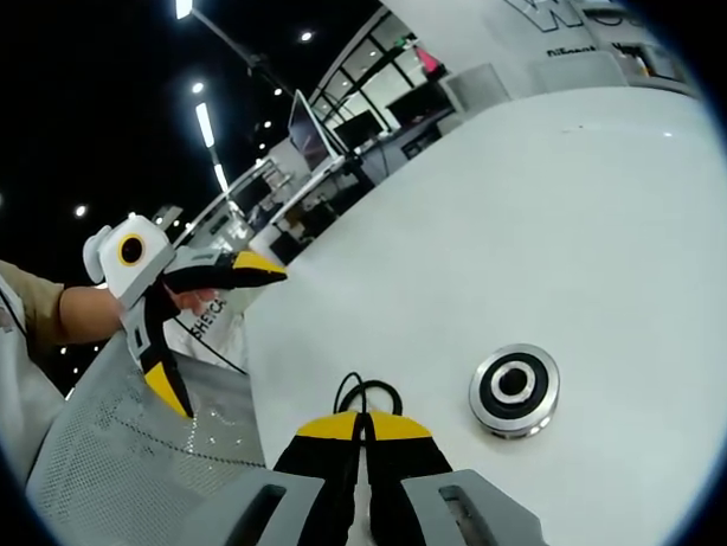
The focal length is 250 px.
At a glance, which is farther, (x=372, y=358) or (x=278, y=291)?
(x=278, y=291)

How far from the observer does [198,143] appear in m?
2.645

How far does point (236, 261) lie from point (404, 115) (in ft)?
10.778

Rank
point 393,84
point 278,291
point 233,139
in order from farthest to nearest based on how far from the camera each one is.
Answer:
point 233,139, point 393,84, point 278,291

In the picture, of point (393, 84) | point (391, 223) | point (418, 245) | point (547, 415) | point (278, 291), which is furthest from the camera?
point (393, 84)

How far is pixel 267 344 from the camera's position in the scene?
0.308 meters

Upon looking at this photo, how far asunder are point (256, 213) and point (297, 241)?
0.788m

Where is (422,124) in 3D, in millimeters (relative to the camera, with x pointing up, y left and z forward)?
(1243, -486, 1791)

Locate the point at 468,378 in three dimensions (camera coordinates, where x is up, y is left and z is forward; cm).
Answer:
(-5.7, -5.8, 12.0)

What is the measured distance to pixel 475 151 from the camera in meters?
0.405

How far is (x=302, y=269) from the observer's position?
45.8 cm

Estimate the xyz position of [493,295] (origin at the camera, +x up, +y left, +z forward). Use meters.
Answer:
(-0.014, -0.088, 0.153)

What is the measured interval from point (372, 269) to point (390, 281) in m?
0.046

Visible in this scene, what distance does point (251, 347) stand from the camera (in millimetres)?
336

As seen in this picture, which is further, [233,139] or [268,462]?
[233,139]

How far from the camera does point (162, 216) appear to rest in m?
3.188

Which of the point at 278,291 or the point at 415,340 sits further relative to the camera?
the point at 278,291

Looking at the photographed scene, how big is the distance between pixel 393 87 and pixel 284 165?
2.417 m

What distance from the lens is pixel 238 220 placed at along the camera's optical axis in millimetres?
4133

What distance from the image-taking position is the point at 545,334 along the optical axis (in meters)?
0.107

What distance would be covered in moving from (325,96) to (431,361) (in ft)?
15.601

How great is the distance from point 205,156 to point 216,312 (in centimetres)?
356.2

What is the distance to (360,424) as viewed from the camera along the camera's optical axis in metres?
0.085
